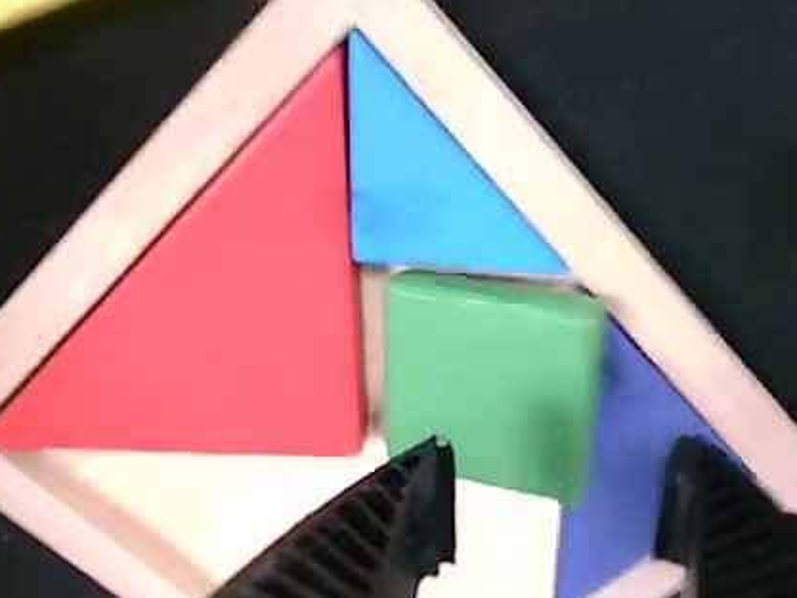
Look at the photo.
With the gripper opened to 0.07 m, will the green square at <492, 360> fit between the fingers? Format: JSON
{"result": true}
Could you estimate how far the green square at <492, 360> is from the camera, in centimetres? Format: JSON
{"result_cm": 14.5}
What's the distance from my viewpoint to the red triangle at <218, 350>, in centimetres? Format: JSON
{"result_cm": 15.1}
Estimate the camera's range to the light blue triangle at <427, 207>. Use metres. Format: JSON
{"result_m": 0.140}
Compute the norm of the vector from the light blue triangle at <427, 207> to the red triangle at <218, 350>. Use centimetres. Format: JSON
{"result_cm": 4.5}
